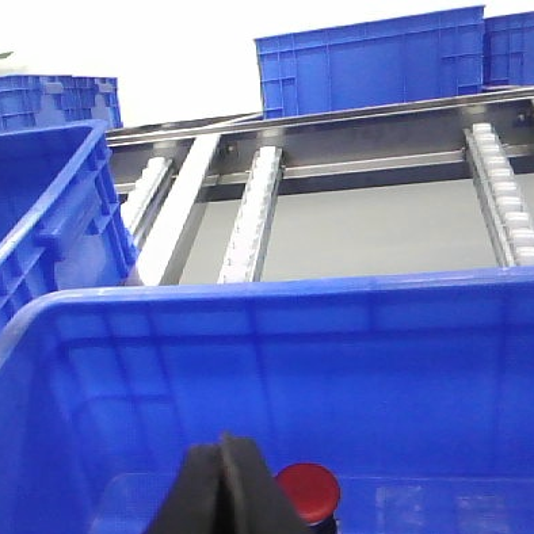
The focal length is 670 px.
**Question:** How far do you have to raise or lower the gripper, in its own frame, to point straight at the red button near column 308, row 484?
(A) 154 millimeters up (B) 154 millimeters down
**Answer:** B

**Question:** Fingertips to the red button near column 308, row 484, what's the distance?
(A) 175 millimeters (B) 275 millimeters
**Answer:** B

